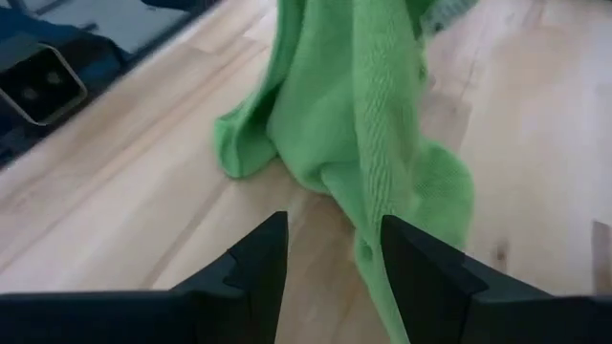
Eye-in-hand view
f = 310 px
Pixel <251, 57> is at a depth of 28.2 cm.
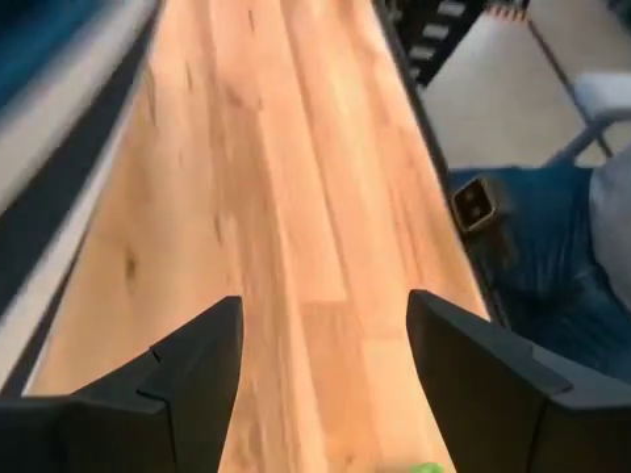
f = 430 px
Pixel <355, 74> is at a depth of 50.3 cm.
